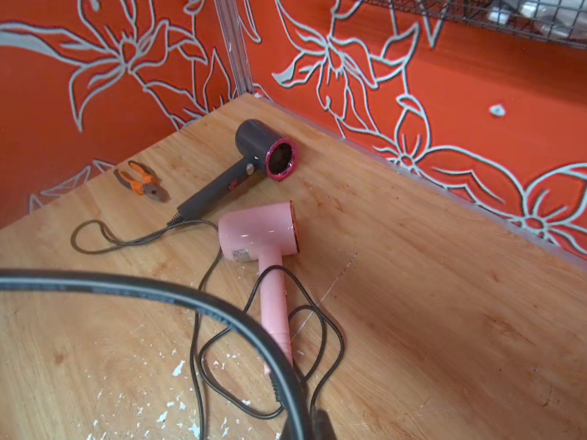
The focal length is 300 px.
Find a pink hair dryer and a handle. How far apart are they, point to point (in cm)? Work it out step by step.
Pink hair dryer: at (256, 231), depth: about 42.3 cm
Handle: at (200, 201), depth: about 51.6 cm
Gap in the image plane: about 12.6 cm
Depth gap = 51.6 - 42.3 = 9.3 cm
Total distance = sqrt(gap in the image plane^2 + depth gap^2) = sqrt(12.6^2 + 9.3^2) = 15.7 cm
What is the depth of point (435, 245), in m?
0.459
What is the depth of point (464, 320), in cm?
38.8
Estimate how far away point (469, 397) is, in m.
0.336
